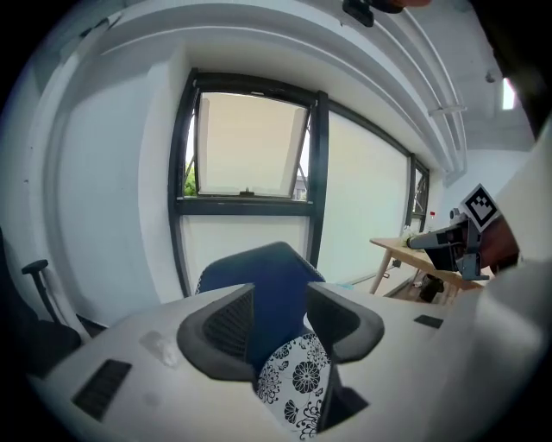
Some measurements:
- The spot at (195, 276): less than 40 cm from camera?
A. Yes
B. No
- B. No
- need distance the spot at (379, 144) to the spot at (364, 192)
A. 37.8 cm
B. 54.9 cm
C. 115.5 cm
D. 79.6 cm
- B. 54.9 cm
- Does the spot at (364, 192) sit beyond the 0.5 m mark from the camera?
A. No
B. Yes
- B. Yes
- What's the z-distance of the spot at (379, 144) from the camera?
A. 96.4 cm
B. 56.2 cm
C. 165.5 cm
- A. 96.4 cm
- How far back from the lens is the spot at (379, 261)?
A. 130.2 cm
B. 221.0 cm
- A. 130.2 cm
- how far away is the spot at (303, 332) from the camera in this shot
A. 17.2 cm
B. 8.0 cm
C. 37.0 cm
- C. 37.0 cm
